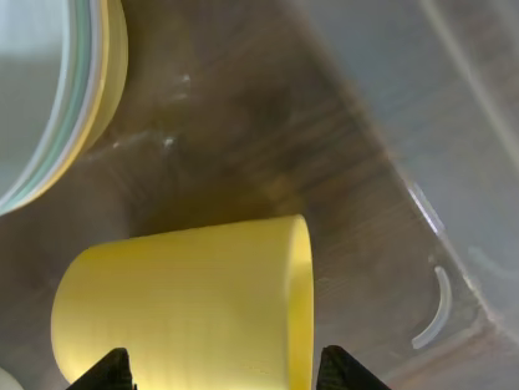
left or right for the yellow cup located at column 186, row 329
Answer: left
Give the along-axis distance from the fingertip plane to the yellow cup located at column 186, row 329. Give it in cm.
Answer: around 1.9 centimeters
